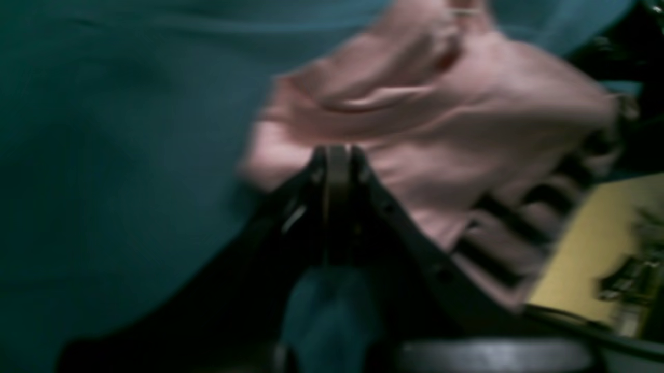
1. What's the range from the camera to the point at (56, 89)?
Its depth is about 0.173 m.
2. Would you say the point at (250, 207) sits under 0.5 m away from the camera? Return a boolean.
True
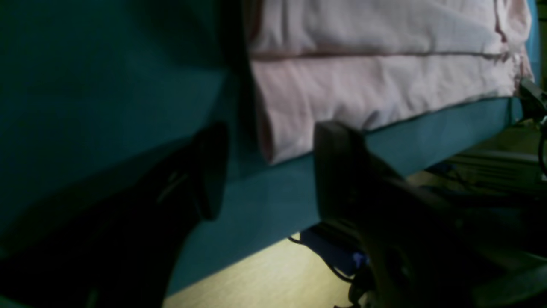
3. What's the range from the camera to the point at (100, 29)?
Its depth is about 0.087 m.
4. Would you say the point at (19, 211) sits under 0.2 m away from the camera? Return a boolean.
True
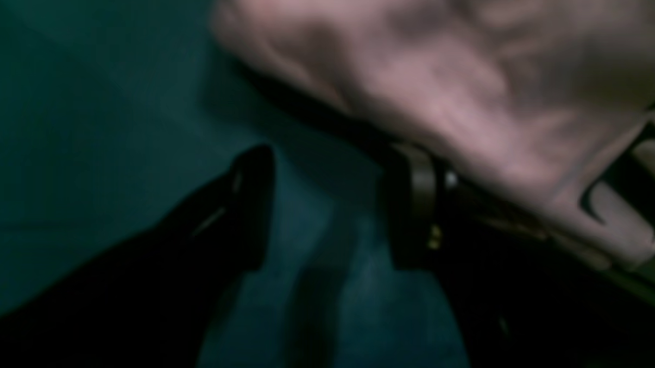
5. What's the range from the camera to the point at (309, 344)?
Its depth is about 0.167 m.
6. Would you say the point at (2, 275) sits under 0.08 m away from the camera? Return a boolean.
False
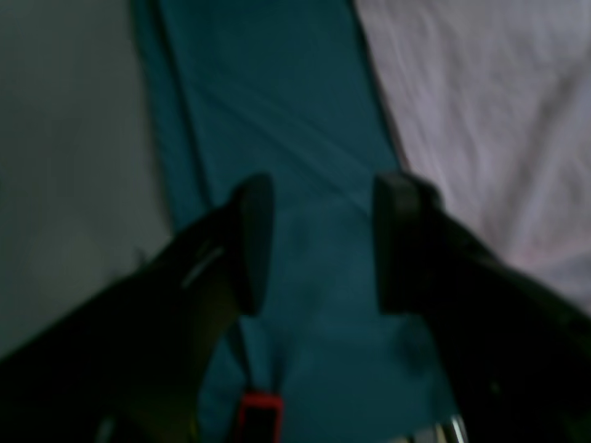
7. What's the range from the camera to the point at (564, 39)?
Its depth is about 0.282 m.
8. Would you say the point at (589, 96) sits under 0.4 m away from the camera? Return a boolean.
True
